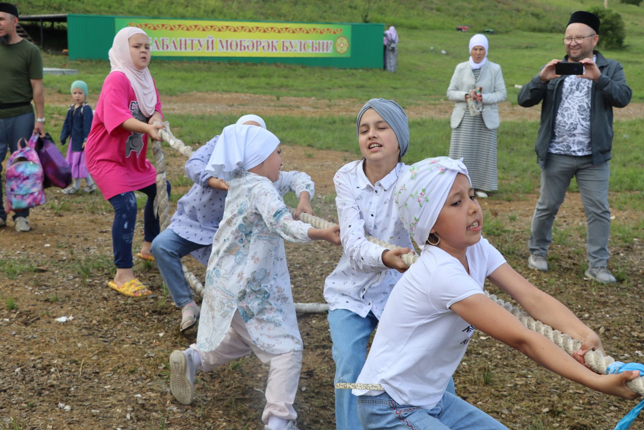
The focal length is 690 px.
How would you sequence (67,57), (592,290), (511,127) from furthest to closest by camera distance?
1. (67,57)
2. (511,127)
3. (592,290)

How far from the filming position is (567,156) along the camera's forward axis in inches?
238

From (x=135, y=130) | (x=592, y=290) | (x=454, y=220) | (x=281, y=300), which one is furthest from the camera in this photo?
(x=592, y=290)

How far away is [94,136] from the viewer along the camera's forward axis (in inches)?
200

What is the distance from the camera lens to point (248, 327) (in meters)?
3.54

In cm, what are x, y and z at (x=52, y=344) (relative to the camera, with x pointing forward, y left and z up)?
(439, 173, -83)

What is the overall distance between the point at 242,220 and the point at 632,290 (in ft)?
12.8

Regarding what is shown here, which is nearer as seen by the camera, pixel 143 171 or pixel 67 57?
pixel 143 171

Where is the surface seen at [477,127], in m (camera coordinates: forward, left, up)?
(9.04, -2.01, 1.13)

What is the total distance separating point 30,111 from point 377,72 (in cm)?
2083

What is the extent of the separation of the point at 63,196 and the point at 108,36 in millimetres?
17610

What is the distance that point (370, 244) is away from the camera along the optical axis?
299 centimetres

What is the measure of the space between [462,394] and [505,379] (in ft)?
1.28

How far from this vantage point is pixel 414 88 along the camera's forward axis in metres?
22.9

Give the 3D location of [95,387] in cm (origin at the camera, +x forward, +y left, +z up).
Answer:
(392, 130, -99)

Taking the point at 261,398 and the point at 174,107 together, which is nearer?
the point at 261,398

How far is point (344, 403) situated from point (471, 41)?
6.75m

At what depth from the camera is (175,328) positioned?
4810 millimetres

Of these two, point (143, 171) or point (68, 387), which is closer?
point (68, 387)

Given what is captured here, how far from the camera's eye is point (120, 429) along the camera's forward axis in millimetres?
3506

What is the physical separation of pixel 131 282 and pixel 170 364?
176cm

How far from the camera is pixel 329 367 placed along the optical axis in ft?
14.5

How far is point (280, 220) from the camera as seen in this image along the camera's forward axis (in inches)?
133
